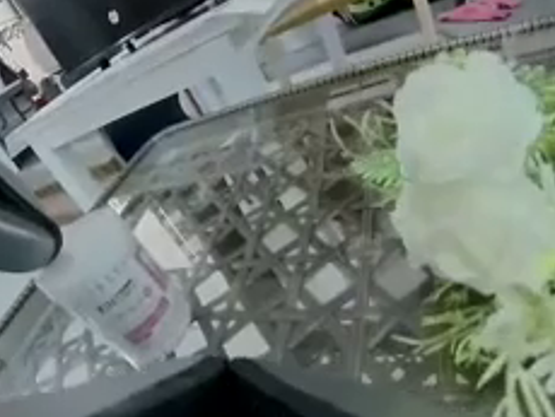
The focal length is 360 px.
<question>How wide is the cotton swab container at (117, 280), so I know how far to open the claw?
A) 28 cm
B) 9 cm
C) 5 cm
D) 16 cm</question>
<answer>C</answer>
